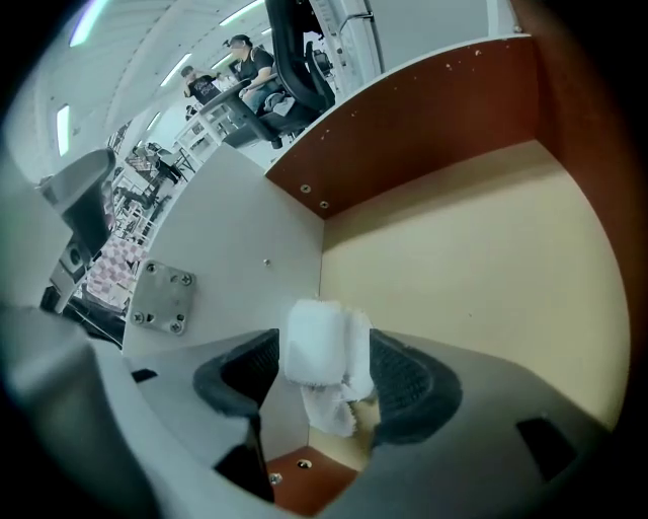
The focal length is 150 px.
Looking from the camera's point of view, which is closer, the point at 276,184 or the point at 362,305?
the point at 362,305

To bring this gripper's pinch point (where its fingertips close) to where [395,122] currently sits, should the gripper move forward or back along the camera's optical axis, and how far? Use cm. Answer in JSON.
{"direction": "back", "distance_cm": 1.9}

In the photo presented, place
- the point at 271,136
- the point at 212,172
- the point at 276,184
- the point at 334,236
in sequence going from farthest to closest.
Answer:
the point at 271,136 > the point at 334,236 > the point at 276,184 > the point at 212,172

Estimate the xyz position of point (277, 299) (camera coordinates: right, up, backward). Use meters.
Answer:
(-0.041, -0.037, -0.132)

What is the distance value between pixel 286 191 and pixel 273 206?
2.9 cm

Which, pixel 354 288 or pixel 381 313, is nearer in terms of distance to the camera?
pixel 381 313

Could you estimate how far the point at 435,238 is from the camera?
0.103 metres

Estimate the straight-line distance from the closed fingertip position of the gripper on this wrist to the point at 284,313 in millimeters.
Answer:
39

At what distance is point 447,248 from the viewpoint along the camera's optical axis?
95mm

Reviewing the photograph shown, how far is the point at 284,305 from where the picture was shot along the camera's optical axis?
0.135 meters

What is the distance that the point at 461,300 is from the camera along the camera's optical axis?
0.258 feet

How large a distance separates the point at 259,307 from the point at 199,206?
9.4 centimetres

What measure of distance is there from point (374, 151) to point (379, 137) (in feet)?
0.044

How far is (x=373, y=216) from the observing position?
0.503ft

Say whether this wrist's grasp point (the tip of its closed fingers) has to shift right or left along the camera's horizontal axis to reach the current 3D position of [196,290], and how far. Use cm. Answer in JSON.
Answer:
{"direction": "left", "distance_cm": 7.9}

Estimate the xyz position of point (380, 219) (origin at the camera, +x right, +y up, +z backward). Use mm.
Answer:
(57, 39, -146)

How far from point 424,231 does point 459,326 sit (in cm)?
7.6

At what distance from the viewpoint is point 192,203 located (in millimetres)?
91

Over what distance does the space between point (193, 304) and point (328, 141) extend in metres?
0.160

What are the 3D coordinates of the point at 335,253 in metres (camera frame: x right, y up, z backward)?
(0.014, 0.005, -0.173)

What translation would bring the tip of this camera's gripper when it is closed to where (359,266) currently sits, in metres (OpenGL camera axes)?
(0.042, 0.045, -0.039)

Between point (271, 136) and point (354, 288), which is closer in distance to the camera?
point (354, 288)

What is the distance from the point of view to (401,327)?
4.24 inches

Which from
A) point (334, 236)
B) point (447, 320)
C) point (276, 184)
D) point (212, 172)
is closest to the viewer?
point (447, 320)

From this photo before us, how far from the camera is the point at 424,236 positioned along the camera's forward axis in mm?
110

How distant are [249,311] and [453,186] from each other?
20.1cm

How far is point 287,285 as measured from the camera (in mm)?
143
